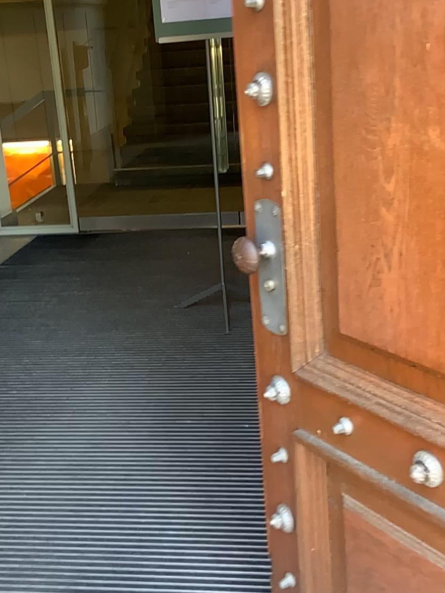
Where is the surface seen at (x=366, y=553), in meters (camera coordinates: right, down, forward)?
(0.27, 0.49, 1.67)

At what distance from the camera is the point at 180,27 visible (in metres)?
4.11

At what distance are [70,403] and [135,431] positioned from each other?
0.40 meters

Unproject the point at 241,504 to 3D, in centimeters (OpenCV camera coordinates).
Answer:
(6, 66, 277)

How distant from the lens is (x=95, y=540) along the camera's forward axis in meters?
2.61

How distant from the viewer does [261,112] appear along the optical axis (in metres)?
1.59

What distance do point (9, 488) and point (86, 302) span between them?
1.86 metres

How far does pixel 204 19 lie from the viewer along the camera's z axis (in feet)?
13.5

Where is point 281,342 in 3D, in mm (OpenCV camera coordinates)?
(115, 91, 1702)

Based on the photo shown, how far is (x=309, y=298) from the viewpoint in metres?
1.63

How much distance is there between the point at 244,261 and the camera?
1711 millimetres

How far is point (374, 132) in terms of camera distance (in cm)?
136

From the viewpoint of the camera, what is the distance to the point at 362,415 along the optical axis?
5.11 ft

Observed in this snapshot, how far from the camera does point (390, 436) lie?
1.51 meters
